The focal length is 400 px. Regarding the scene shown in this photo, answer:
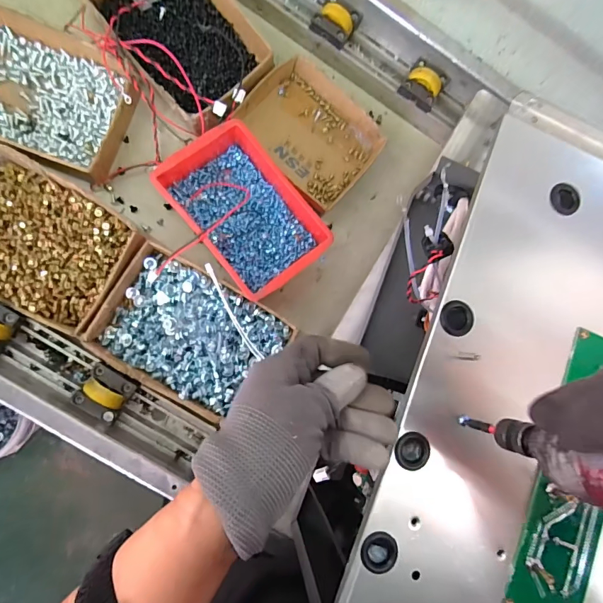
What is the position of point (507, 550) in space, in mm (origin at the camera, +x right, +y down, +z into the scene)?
(145, 176, 280)

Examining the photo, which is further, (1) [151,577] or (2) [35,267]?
(2) [35,267]

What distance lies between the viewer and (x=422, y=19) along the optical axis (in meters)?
0.527

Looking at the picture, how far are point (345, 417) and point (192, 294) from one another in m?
0.288

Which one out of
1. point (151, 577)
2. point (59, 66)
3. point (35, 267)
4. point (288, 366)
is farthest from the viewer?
point (59, 66)

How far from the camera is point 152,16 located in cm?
51.6

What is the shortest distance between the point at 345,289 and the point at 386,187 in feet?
0.542

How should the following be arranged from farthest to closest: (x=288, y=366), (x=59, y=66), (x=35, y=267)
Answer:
1. (x=59, y=66)
2. (x=35, y=267)
3. (x=288, y=366)

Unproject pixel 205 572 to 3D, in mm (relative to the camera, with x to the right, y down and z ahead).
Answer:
(-49, 137, 200)

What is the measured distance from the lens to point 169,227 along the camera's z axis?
52.3 cm

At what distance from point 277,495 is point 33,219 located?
43.8 centimetres

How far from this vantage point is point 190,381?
1.536 ft

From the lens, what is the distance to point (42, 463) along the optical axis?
110.0 cm

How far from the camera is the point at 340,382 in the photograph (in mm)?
253

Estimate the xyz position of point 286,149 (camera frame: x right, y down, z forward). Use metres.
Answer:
(-0.020, -0.210, 0.548)

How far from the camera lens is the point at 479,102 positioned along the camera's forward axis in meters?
0.514

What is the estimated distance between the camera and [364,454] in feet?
0.805

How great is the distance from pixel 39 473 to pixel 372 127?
1.226 meters

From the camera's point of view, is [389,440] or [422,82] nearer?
[389,440]

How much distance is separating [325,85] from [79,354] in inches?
18.54

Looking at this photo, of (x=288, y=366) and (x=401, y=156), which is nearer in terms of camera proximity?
(x=288, y=366)

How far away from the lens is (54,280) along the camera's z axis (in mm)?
456

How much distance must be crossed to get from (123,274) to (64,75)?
0.889 ft
